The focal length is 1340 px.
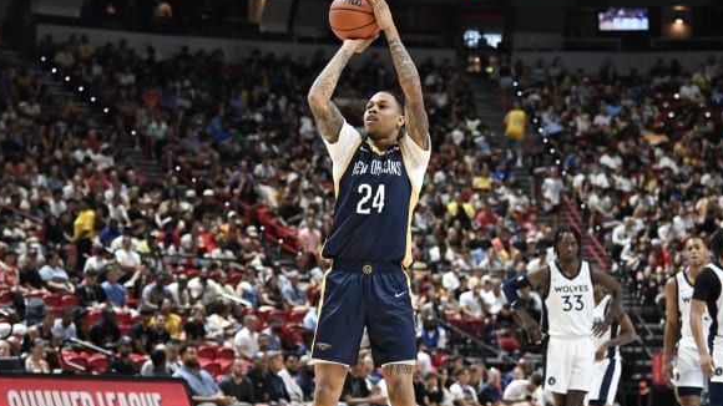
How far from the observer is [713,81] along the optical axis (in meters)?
35.9

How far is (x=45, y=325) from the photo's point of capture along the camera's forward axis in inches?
666

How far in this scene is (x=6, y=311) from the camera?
57.4ft

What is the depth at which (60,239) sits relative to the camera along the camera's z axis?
21.4m

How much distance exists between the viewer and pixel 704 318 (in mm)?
11600

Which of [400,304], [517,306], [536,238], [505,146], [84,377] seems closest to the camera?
[400,304]

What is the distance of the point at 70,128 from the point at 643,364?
12.5m

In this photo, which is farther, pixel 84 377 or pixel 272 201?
pixel 272 201

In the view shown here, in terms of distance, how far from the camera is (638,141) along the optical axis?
32.3 metres

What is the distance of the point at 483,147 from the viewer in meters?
32.1

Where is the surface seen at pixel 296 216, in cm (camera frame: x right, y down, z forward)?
(-129, 26, 2632)

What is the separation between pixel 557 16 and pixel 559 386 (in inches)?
1098

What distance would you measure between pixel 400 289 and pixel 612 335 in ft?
20.8

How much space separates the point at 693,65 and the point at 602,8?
301cm

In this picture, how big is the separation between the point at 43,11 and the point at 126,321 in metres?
16.2

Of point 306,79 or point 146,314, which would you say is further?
point 306,79

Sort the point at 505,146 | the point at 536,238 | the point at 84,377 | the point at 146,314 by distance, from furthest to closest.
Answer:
the point at 505,146, the point at 536,238, the point at 146,314, the point at 84,377

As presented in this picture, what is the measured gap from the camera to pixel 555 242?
39.4 ft

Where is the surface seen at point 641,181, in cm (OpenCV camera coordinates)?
(631, -49, 3010)

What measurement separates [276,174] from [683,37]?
16110 millimetres

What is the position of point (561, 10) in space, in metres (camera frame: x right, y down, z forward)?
(5.78, -5.56, 38.65)

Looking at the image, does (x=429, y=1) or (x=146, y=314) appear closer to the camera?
(x=146, y=314)

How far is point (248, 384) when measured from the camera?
56.4 ft
